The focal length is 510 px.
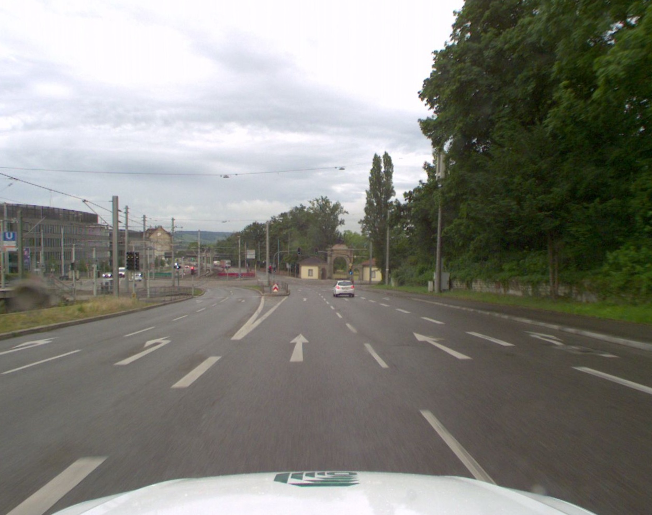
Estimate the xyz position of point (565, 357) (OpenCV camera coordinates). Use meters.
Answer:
(4.28, 1.79, 9.18)

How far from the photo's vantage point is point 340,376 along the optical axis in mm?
7685

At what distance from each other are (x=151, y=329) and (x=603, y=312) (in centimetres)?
1495

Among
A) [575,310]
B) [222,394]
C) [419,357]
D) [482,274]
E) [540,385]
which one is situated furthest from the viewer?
[482,274]

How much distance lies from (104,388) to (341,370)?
360cm

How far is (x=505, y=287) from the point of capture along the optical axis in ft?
104

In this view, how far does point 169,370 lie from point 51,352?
3869 mm

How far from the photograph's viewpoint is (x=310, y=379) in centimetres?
750

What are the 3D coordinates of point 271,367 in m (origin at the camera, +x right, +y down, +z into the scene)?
(-0.94, 1.86, 8.55)

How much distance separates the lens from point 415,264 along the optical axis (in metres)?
62.6

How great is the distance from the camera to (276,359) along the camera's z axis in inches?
366

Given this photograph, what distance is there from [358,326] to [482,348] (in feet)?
17.8

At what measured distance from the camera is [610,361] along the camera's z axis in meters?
8.84

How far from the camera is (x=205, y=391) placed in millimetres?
6682

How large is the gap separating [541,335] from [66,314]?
17.0 metres

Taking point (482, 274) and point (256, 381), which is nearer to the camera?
point (256, 381)

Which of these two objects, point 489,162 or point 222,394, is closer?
point 222,394

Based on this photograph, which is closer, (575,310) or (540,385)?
(540,385)

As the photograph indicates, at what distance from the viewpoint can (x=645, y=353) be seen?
9.79 metres

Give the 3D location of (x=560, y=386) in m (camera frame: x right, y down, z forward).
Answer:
(3.08, 1.69, 6.77)

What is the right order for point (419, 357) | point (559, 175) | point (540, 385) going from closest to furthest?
point (540, 385) < point (419, 357) < point (559, 175)

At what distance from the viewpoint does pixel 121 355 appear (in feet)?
33.5

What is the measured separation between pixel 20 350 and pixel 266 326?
23.3ft
